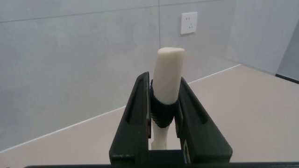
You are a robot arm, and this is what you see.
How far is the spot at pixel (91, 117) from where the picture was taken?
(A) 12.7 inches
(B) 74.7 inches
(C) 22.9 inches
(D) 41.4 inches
(C) 22.9 inches
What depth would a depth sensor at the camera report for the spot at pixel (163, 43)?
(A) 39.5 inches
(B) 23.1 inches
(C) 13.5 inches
(B) 23.1 inches
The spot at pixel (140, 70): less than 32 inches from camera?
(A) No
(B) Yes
(B) Yes
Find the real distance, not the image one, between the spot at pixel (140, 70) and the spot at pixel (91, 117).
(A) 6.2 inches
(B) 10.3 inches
(B) 10.3 inches
